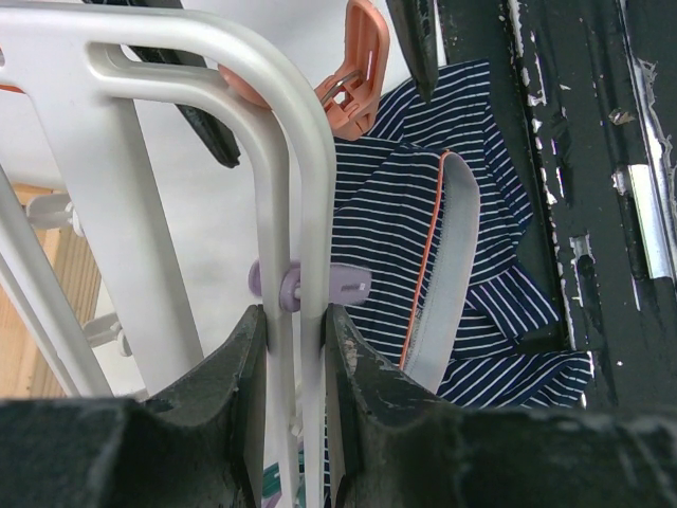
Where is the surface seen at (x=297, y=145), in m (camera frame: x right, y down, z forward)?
(-0.009, -0.024, 0.099)

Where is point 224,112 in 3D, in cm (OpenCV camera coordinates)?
(-2.5, -3.1, 9.8)

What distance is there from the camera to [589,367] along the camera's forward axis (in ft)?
0.93

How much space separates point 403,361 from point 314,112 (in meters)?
0.23

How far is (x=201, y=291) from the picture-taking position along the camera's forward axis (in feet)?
1.16

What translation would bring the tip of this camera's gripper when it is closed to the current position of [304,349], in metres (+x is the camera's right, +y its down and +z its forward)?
(0.003, 0.010, -0.010)

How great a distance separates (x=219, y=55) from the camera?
90 mm

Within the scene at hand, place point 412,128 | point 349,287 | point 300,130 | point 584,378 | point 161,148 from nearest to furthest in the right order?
point 300,130 < point 349,287 < point 584,378 < point 412,128 < point 161,148

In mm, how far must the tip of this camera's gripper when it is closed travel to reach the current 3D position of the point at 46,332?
115

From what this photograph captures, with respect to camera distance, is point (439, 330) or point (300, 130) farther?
point (439, 330)

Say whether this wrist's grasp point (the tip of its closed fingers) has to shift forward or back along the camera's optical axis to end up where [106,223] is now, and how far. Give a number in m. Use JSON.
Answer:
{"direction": "back", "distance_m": 0.019}

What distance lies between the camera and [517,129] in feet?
1.02

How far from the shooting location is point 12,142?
16.19 inches

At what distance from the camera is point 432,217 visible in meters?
0.28

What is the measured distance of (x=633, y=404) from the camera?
282 mm

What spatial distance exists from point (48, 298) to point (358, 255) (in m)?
0.18

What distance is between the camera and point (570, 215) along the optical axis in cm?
29.9

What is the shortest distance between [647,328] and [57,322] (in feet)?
1.04

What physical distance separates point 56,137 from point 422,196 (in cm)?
22.3

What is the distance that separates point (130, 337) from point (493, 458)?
14.9 cm

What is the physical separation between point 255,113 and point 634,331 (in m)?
0.28

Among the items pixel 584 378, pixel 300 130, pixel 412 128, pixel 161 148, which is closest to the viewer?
pixel 300 130

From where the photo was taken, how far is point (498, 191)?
31.0 cm

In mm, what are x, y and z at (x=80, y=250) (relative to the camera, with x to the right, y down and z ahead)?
(-206, -3, 350)

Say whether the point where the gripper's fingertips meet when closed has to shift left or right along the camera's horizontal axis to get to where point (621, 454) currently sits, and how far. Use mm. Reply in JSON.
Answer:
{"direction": "right", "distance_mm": 33}

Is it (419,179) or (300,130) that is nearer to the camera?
(300,130)

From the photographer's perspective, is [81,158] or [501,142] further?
[501,142]
